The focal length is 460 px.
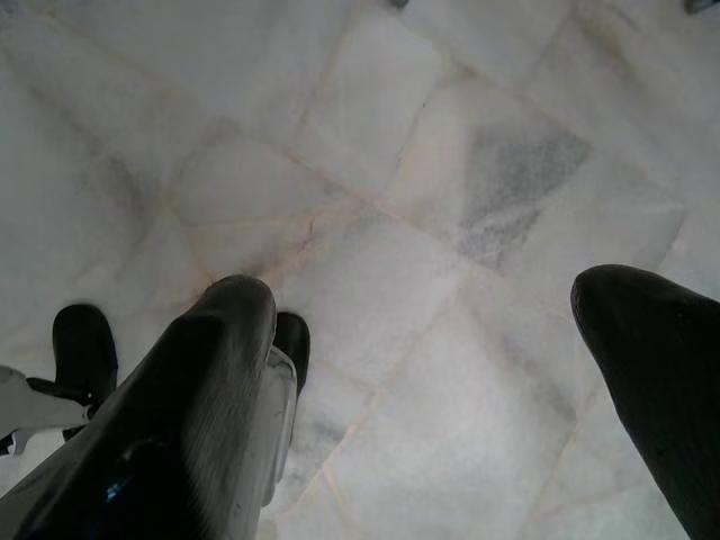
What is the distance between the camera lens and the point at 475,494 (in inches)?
25.55

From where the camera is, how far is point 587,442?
66.7 centimetres

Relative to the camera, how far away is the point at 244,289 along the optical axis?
0.09 m

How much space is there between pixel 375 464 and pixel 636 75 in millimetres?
704

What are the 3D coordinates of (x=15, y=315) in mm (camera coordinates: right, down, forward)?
(-454, 67, 597)

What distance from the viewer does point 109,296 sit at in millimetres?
612

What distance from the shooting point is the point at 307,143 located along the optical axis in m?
0.65

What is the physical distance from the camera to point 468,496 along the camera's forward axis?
0.65m

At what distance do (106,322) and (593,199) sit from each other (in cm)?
71.9

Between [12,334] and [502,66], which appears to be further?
[502,66]

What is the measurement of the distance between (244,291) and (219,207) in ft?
1.88

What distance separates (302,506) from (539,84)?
0.70m

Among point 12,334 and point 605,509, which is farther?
point 605,509

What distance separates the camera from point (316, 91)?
64.9 centimetres

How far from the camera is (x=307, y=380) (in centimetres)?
63.3

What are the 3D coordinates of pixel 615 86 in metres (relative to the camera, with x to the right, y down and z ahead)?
(0.393, -0.274, 0.695)

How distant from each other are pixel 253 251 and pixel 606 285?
1.897ft

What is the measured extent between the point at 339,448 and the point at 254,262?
284 millimetres

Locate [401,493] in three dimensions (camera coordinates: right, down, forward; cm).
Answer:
(5.8, 32.2, 64.0)

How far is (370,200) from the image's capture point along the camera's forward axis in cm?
65.0
